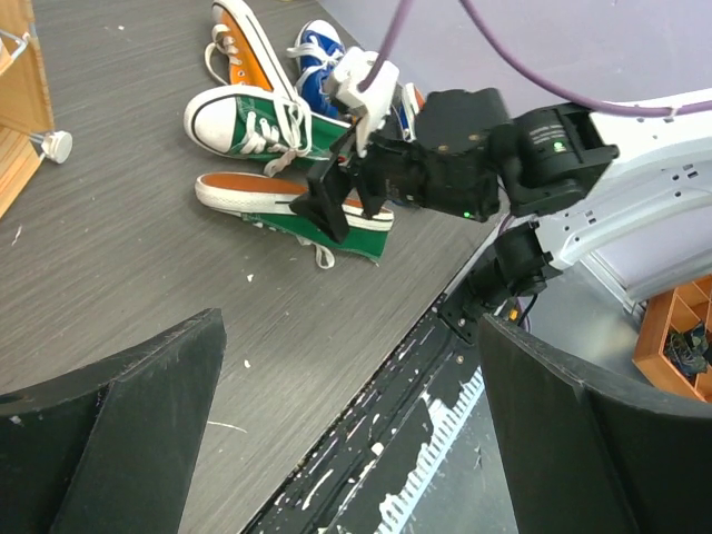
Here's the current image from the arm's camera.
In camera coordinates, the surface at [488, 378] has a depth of 5 inches.
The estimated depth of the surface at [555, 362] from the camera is 4 inches.
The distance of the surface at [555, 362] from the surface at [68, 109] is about 25 inches.
